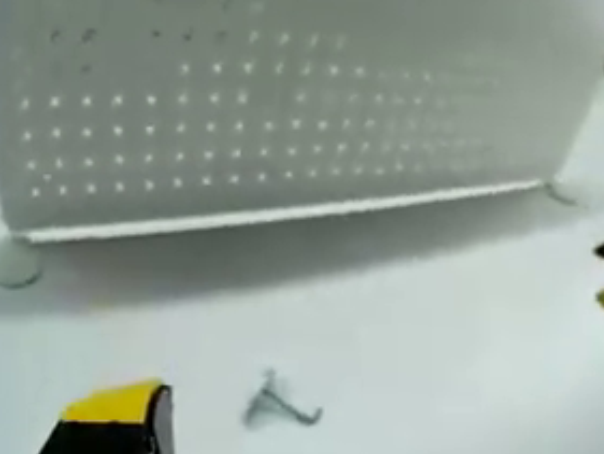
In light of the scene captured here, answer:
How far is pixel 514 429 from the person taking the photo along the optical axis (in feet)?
0.936

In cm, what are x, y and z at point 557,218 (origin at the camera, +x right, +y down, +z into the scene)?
(34.0, -0.6, 54.5)

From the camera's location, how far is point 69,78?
295 mm

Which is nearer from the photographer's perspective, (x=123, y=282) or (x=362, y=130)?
(x=123, y=282)

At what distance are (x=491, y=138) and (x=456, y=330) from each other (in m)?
0.259

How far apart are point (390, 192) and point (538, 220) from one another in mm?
211

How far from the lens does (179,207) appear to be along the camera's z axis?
0.404 metres

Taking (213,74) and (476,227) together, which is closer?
(213,74)

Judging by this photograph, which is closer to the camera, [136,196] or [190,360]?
[190,360]

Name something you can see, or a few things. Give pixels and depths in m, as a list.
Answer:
- small metal hook (278, 401): 0.289 m
- white perforated mounting plate (278, 9): 0.323 m
- white table (450, 334): 0.360 m

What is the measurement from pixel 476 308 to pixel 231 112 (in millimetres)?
273

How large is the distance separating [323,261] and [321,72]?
0.166m

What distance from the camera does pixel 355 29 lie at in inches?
13.99

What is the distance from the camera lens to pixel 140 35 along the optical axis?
0.974 ft

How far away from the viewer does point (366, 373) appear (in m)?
0.320

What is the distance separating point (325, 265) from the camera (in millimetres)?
410

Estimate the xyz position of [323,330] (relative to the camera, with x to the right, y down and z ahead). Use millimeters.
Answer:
(14, 80, 350)

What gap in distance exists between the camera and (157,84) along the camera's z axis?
327 millimetres
